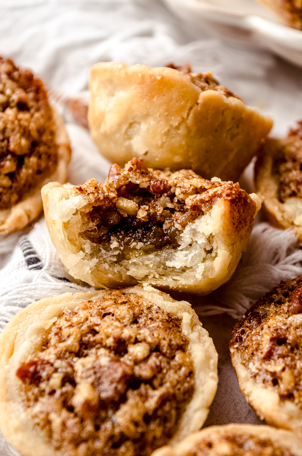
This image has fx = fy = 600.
Measured along its longest side, the bitten pecan tart at pixel column 149, row 227 is about 5.0 cm.
The camera is separated from the bitten pecan tart at pixel column 149, row 227 by 14.9 cm.
The range from the camera to the pecan pie tart at pixel column 172, row 119 is 15.7 cm.
